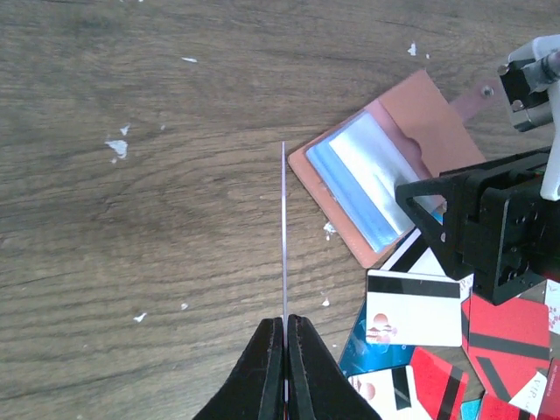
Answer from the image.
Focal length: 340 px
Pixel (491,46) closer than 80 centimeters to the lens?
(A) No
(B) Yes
B
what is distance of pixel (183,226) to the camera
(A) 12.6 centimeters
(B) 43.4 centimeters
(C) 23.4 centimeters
C
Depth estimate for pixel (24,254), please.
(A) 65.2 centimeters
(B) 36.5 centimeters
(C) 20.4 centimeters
C
